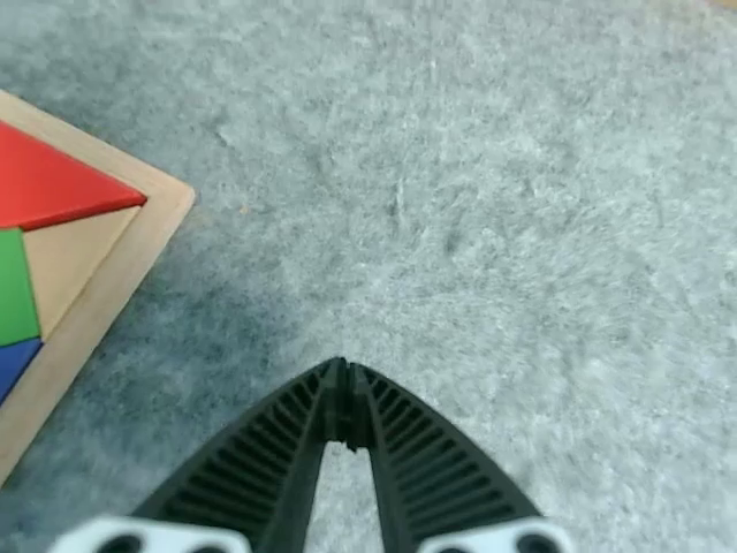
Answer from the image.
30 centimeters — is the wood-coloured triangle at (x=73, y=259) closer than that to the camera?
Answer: yes
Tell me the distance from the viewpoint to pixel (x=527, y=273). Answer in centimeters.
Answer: about 19.1 centimeters
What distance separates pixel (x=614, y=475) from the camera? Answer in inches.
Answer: about 6.8 inches
